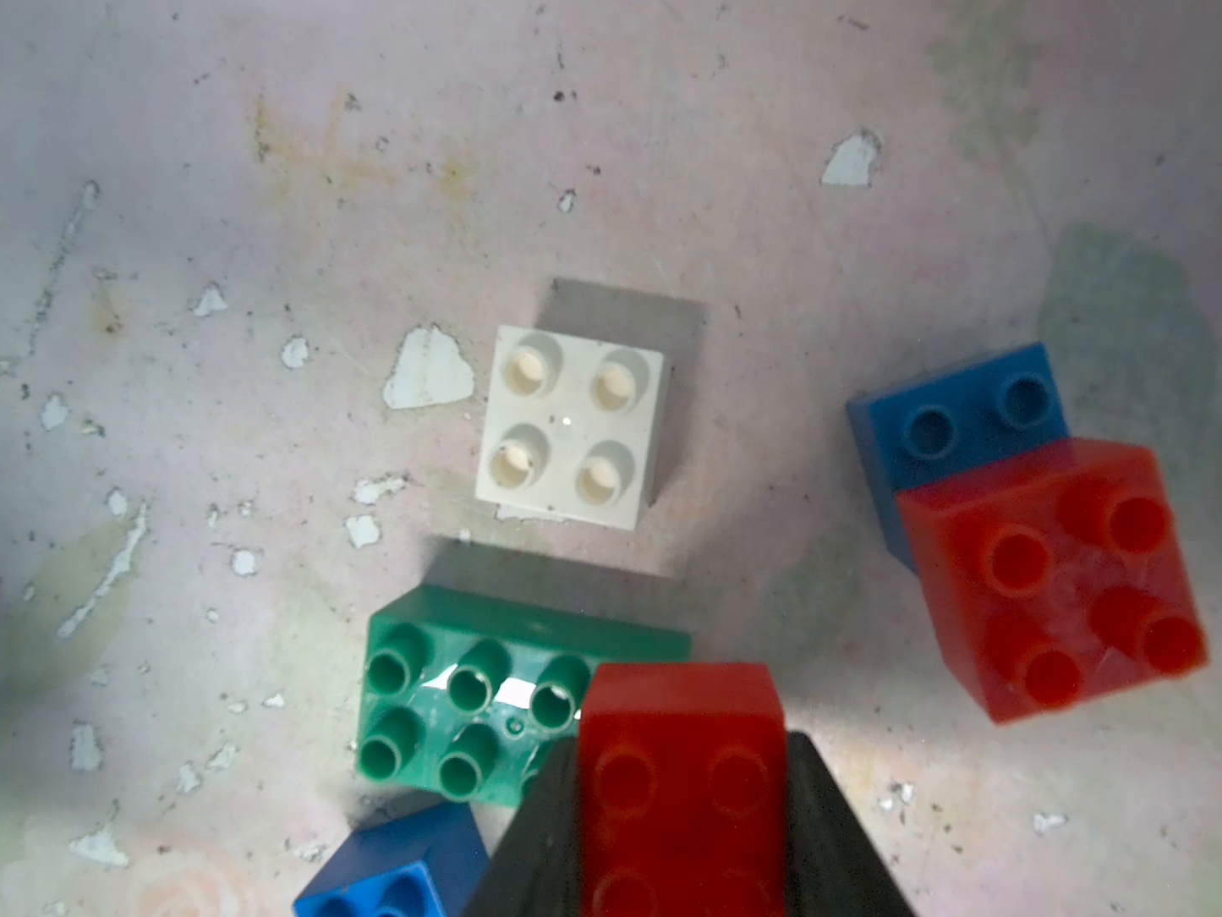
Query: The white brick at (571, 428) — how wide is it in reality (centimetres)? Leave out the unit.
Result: 3.2
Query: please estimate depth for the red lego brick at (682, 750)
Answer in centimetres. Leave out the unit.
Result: 8.4
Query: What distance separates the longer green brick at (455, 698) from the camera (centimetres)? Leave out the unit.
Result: 11.1
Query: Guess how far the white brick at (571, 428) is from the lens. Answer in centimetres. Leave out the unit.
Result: 10.8
